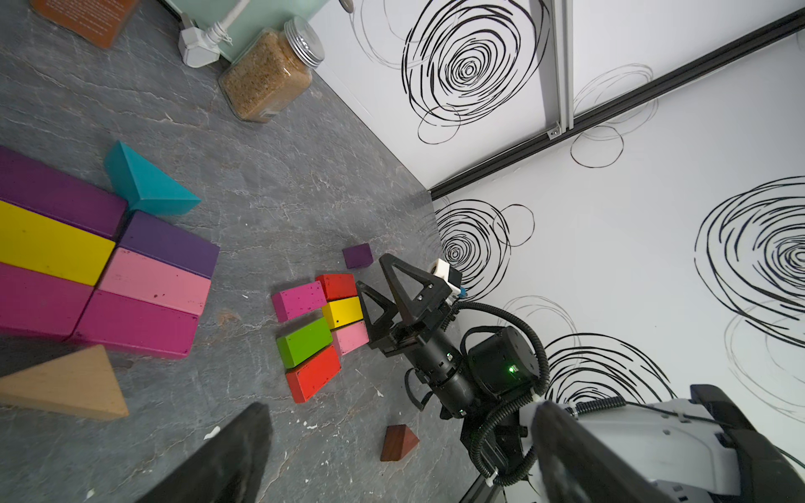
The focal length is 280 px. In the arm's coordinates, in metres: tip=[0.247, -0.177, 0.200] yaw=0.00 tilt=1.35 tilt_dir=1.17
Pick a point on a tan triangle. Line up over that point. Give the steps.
Tan triangle: pixel (66, 382)
Where the gripper would land: (132, 445)
Error right in the image ≈ -0.050 m
Error up in the image ≈ 0.020 m
Image right, in the arm's axes = (cos(yaw), sin(yaw)) = (cos(0.00), sin(0.00)) = (1.000, 0.000)
Image up, in the arm's axes = (-sin(yaw), cos(yaw)) = (0.000, 1.000)
Move = error right × image right + error up × image up = -0.050 × (1.000, 0.000) + 0.020 × (0.000, 1.000) = (-0.050, 0.020) m
Target = tip + move = (0.247, -0.177) + (-0.050, 0.020) = (0.197, -0.157) m
Length of the move = √((-0.050)² + 0.020²) = 0.054 m
Lined up already (within 0.02 m)? 0.054 ≥ 0.02, so no
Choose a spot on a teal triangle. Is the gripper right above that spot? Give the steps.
Teal triangle: pixel (147, 185)
Where the gripper would land: (132, 445)
Error right in the image ≈ -0.069 m, ignoring height (the point only appears right of the landing spot because of the viewpoint)
Error up in the image ≈ 0.138 m
Image right, in the arm's axes = (cos(yaw), sin(yaw)) = (cos(0.00), sin(0.00)) = (1.000, 0.000)
Image up, in the arm's axes = (-sin(yaw), cos(yaw)) = (0.000, 1.000)
Move = error right × image right + error up × image up = -0.069 × (1.000, 0.000) + 0.138 × (0.000, 1.000) = (-0.069, 0.138) m
Target = tip + move = (0.247, -0.177) + (-0.069, 0.138) = (0.178, -0.039) m
Length of the move = √((-0.069)² + 0.138²) = 0.154 m
Lined up (within 0.02 m)? 0.154 ≥ 0.02, so no
